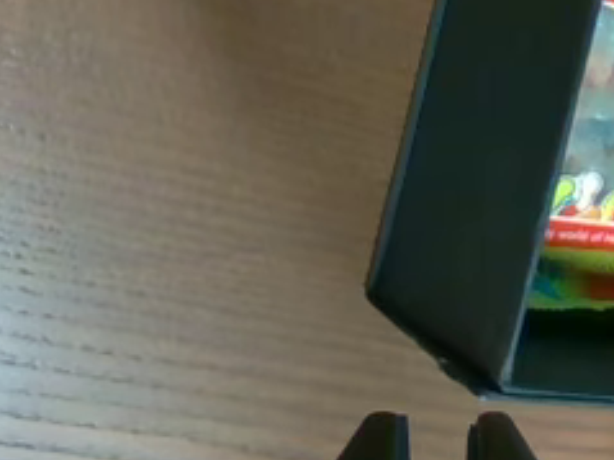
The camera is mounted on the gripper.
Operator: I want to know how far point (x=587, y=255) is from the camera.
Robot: 10.0in
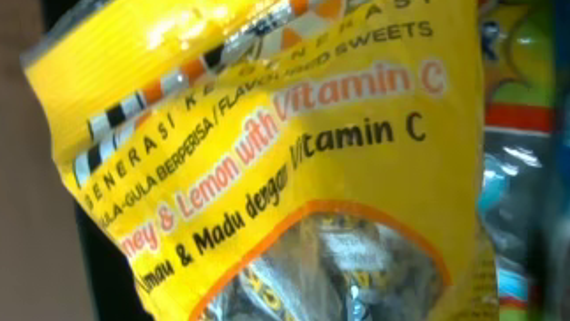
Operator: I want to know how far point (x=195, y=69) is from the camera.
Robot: 4.6in
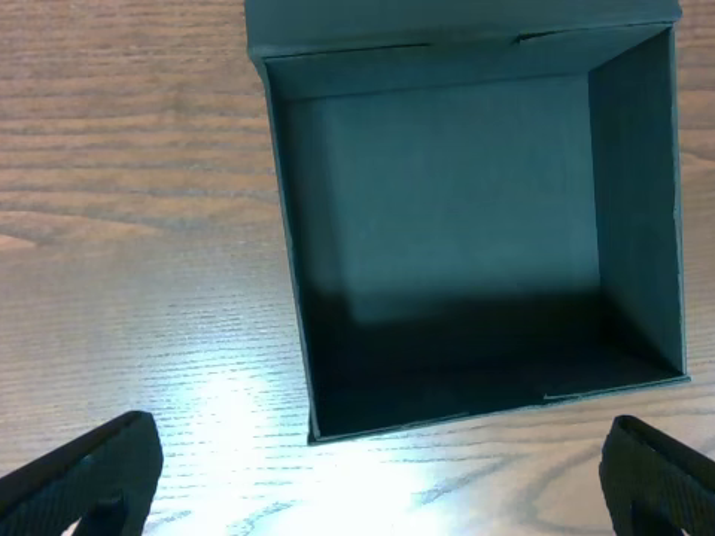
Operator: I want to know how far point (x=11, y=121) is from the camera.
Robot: 11.1in
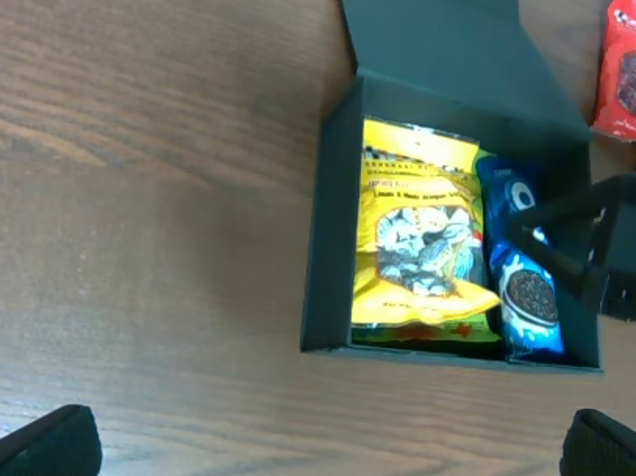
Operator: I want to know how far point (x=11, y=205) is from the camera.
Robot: 12.8in
